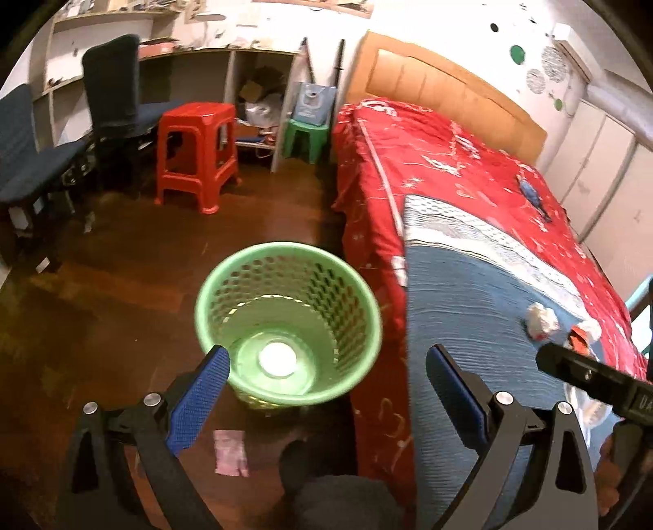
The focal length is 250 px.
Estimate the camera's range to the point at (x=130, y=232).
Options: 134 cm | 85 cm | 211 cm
85 cm

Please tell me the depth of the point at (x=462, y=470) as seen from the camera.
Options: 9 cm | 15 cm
15 cm

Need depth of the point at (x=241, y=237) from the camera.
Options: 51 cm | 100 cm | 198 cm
100 cm

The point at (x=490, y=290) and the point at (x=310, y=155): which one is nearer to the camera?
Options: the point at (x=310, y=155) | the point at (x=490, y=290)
the point at (x=490, y=290)

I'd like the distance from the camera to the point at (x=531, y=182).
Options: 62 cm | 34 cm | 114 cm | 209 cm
114 cm

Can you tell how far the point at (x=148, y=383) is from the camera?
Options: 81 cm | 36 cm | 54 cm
54 cm

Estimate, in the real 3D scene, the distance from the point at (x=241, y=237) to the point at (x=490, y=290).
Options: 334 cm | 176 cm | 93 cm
93 cm

